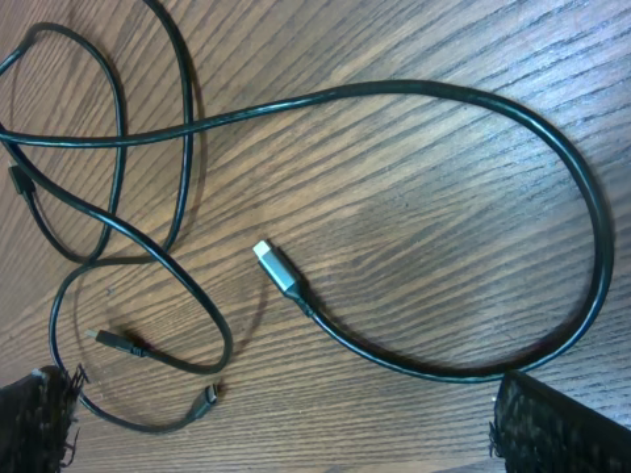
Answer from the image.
The surface at (462, 71) is how far from the surface at (443, 208)? (in centimeters) Answer in JSON.

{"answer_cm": 5}

The surface at (360, 189) and the surface at (86, 38): distance? (in centimeters) Answer in JSON.

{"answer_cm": 21}

What's the camera depth reading for the surface at (443, 208)? (in centimeters) Answer in JSON.

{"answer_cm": 16}

Depth check: which is nearer the camera, the surface at (462, 71) or the surface at (412, 360)? Answer in JSON.

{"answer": "surface at (462, 71)"}

Identify the one closer to the camera: the surface at (376, 138) or the surface at (263, 389). Answer in JSON.

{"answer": "surface at (376, 138)"}

The surface at (360, 189) or the surface at (86, 38), farther from camera? Answer in JSON.

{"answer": "surface at (86, 38)"}

